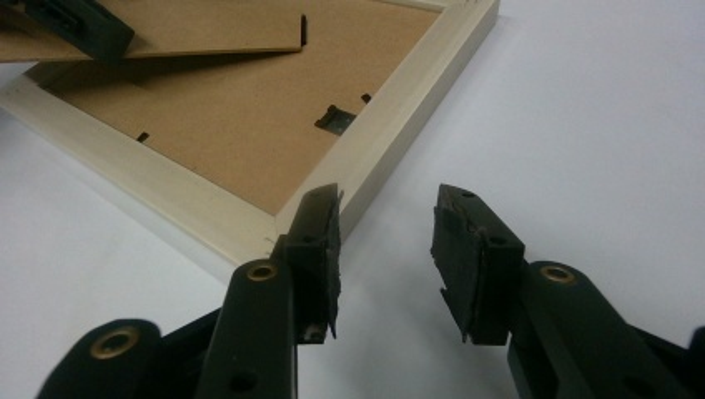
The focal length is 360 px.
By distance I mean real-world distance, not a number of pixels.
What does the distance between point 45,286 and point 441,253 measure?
0.593ft

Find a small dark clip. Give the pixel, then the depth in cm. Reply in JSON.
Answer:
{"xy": [336, 118], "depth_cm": 17.3}

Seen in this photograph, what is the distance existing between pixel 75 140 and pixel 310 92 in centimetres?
12.5

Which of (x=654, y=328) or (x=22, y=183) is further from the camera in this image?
(x=22, y=183)

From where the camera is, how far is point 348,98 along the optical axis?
0.590 ft

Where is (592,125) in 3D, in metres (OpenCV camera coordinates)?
(0.110, -0.034, 0.164)

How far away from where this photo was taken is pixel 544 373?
2.40 inches

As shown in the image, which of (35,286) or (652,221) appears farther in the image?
(35,286)

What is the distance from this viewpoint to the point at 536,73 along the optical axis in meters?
0.188

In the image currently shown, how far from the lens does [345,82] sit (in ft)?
0.613

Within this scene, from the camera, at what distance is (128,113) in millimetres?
201

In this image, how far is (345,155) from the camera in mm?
149

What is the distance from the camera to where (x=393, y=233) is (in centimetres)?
15.1

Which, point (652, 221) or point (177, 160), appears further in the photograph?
point (177, 160)

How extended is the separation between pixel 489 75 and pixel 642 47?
7.9 centimetres

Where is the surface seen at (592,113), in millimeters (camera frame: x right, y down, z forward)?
(113, -40, 168)

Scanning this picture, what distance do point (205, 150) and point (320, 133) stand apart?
2.25 inches

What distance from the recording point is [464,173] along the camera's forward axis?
16.1cm
